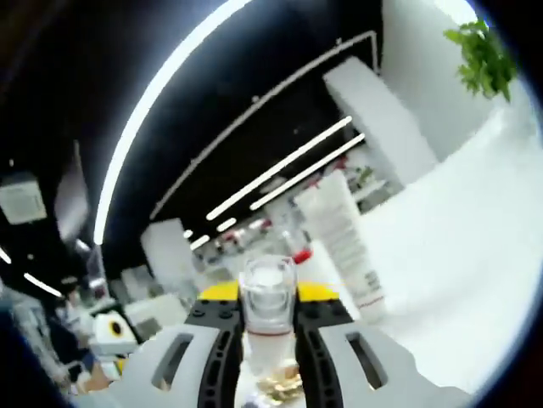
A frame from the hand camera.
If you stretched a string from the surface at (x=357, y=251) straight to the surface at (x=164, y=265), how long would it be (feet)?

16.0 feet

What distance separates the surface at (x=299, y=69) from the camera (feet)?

6.7 feet

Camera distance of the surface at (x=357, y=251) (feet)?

0.6 feet

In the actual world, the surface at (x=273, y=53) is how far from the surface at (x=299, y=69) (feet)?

1.7 feet

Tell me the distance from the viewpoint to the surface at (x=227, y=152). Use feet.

11.1 feet

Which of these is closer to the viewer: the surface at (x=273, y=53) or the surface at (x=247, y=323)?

the surface at (x=247, y=323)

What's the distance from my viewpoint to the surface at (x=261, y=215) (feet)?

20.5 feet

